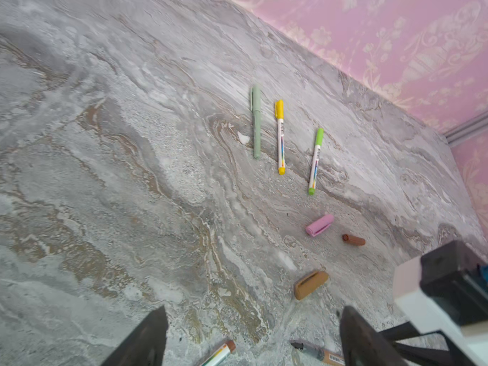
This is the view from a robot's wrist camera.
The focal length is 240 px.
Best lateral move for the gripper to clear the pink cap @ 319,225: left.
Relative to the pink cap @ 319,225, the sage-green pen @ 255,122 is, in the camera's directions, 9.6 cm to the left, 14.9 cm up and 2.1 cm forward.
